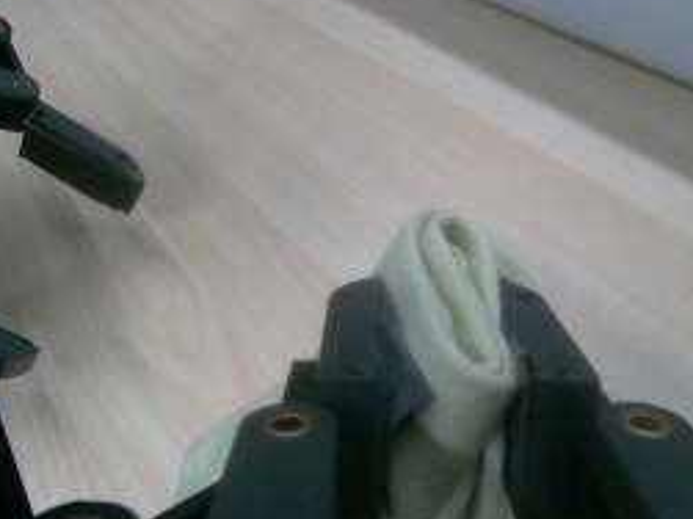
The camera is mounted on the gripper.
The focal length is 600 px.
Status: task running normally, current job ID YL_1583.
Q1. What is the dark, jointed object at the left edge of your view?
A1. It looks like part of another robot gripper.

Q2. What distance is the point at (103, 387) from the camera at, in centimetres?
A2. 19.6

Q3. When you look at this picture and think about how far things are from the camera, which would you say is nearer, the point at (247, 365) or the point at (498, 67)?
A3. point at (247, 365)

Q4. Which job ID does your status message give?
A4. YL_1583

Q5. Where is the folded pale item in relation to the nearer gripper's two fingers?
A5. Between the two fingers

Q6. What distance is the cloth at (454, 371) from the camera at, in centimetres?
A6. 7.8

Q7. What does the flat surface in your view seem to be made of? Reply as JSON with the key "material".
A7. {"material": "wood"}

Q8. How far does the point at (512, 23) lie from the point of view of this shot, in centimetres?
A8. 23.6

